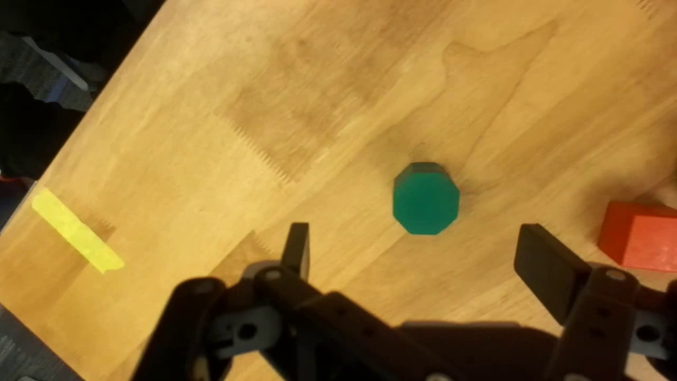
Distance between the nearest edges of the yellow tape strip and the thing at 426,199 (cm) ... 23.0
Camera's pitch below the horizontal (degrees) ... 73
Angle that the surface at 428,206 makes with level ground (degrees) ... 2
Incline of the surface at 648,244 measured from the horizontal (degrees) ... 3
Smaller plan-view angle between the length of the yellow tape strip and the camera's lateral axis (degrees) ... 44
